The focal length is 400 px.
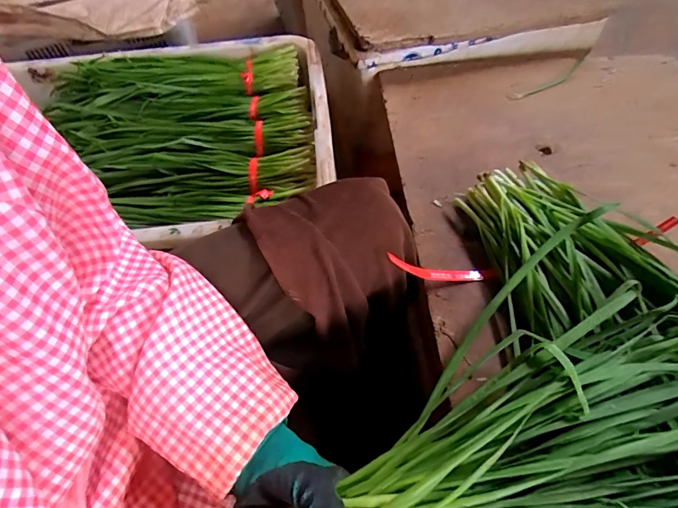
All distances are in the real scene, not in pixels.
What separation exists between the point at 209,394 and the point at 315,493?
0.353 feet

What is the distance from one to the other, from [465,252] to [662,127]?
383mm

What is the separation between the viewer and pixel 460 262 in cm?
45.5

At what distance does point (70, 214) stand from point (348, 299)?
24.4 centimetres

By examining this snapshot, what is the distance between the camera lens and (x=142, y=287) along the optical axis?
328 millimetres

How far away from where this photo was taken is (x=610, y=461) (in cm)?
32.1

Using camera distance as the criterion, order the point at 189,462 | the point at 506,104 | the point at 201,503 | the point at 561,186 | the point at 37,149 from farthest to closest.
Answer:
the point at 506,104 → the point at 561,186 → the point at 201,503 → the point at 189,462 → the point at 37,149

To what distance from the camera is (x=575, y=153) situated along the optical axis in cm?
55.1

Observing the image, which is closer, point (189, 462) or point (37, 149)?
point (37, 149)

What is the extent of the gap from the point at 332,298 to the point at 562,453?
0.752ft

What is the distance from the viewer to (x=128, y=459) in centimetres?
32.9

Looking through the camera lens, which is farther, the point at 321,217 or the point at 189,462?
the point at 321,217

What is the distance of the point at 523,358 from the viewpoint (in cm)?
34.6

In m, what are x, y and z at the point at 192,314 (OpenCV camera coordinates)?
(-0.123, 0.051, 0.340)

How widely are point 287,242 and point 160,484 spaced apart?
23.9 centimetres

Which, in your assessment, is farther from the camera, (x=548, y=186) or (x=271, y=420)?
(x=548, y=186)

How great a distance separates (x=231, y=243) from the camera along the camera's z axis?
1.298 feet

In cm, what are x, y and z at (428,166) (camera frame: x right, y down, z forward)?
(12.2, -12.0, 55.3)

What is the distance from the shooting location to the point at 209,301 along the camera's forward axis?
358mm

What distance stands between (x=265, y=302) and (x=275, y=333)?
3.9 centimetres

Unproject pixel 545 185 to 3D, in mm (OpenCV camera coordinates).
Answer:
(247, -82, 483)

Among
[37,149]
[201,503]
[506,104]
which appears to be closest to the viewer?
[37,149]

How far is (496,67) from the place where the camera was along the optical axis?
69.7 cm
